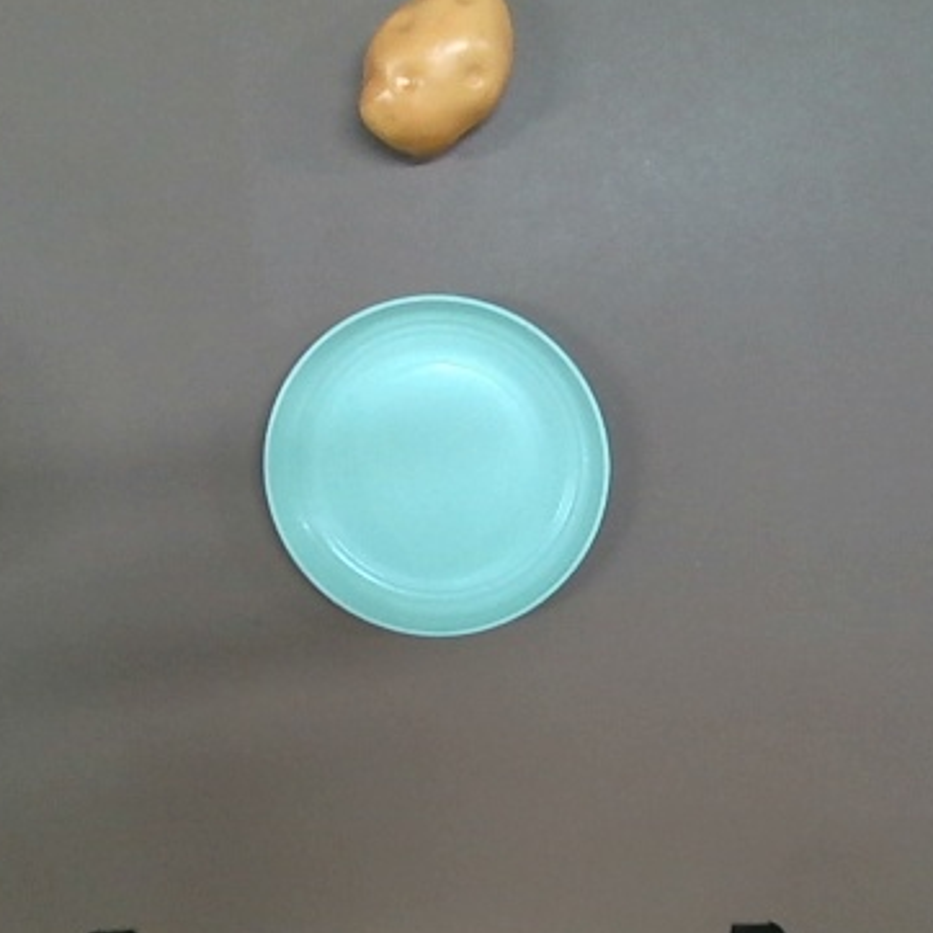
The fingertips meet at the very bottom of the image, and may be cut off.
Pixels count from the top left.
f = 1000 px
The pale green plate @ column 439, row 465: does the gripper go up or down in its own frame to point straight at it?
up
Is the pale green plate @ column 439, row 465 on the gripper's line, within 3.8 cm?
no
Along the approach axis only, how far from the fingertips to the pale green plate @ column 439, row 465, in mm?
about 439 mm
